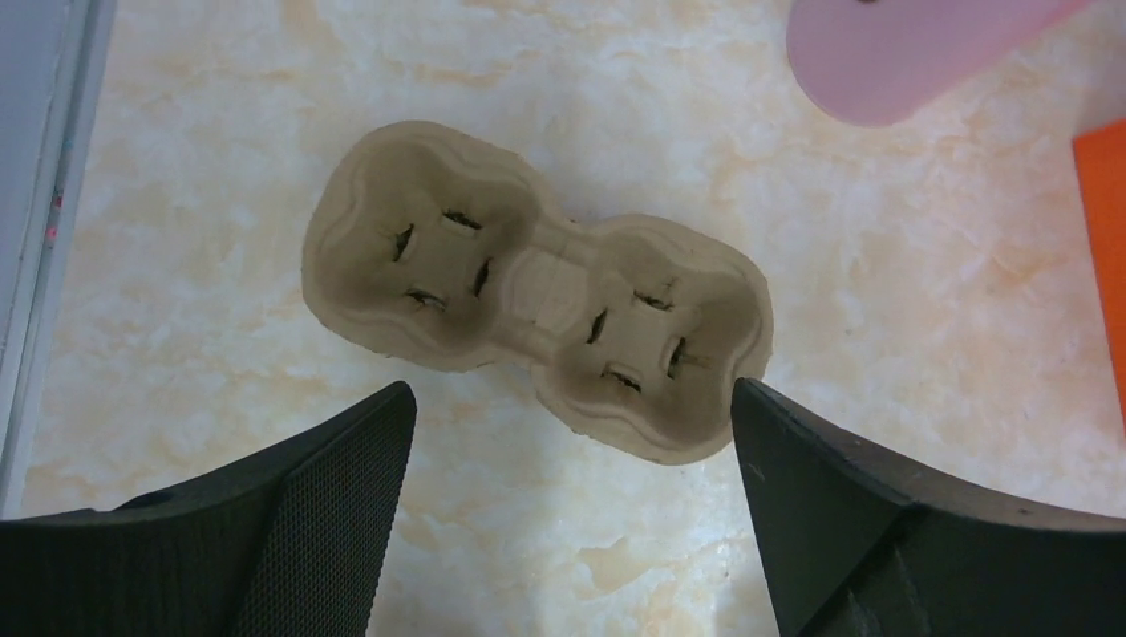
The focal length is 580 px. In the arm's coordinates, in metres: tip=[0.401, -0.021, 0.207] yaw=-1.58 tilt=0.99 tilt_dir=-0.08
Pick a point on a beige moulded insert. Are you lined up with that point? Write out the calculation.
Beige moulded insert: at (456, 278)
Going straight down, the gripper lands at: (547, 390)
Offset right in the image: about -0.046 m
Offset up in the image: about 0.057 m
Image right, in the arm's axes = (cos(yaw), sin(yaw)) = (cos(-1.58), sin(-1.58)) = (-0.009, -1.000)
Image up, in the arm's axes = (-sin(yaw), cos(yaw)) = (1.000, -0.009)
Move = offset right * image right + offset up * image up = -0.046 * (-0.009, -1.000) + 0.057 * (1.000, -0.009) = (0.057, 0.045) m
New position = tip + move = (0.401, -0.021) + (0.057, 0.045) = (0.458, 0.024) m
Length of the move = sqrt(0.057^2 + 0.045^2) = 0.073 m
Lined up (within 0.02 m)? 0.073 >= 0.02, so no
